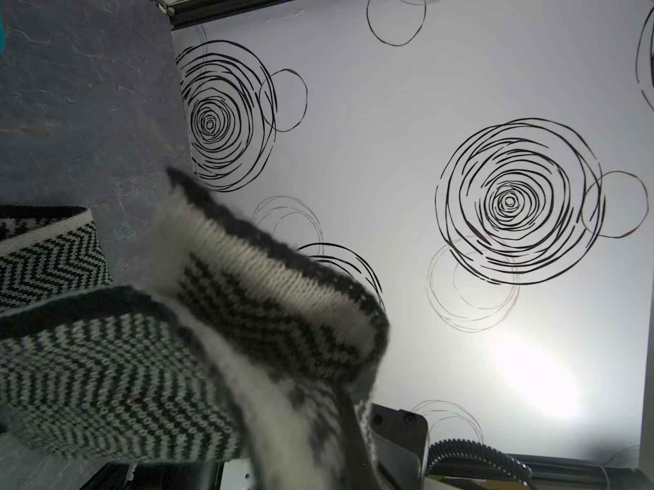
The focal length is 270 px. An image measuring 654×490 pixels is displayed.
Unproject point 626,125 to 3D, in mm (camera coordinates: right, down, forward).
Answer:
(553, -207, 497)

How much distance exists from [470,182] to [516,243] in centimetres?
15.0

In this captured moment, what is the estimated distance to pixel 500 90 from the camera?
0.532m

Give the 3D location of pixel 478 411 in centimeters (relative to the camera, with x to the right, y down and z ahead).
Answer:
(34.3, 35.3, 61.1)

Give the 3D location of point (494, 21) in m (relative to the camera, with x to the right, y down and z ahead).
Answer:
(0.322, -0.403, 0.523)

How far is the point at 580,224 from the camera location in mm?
528

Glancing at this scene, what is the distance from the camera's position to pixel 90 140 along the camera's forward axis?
39.5 cm

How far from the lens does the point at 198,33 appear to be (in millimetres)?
637

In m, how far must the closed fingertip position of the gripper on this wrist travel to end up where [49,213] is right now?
0.435

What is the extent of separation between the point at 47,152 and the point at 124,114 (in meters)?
0.139

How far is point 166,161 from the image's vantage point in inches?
20.99

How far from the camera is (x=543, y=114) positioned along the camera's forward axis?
0.522 meters

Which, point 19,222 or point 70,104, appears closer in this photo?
point 19,222

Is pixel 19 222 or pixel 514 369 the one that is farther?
pixel 514 369

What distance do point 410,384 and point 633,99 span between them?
0.678 m

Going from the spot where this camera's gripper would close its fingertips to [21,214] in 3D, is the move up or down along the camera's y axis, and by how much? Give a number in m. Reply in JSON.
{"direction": "up", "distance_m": 0.084}

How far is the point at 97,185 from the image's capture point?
40.2 centimetres

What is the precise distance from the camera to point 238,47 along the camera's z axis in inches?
24.60

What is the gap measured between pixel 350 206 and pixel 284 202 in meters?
0.155

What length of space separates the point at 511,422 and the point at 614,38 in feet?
2.418

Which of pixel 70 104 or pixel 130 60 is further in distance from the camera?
pixel 130 60

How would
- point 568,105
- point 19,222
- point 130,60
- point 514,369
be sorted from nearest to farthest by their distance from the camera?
1. point 19,222
2. point 130,60
3. point 568,105
4. point 514,369

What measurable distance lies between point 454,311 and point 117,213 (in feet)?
2.143

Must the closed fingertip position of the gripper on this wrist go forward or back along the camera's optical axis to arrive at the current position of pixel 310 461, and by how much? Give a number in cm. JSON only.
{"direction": "back", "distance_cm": 3.3}

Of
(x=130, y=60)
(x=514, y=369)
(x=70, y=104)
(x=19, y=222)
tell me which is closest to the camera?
(x=19, y=222)

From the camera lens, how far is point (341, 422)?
7.4 centimetres

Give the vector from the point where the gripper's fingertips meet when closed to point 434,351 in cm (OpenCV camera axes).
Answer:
(24.3, 17.5, 52.1)
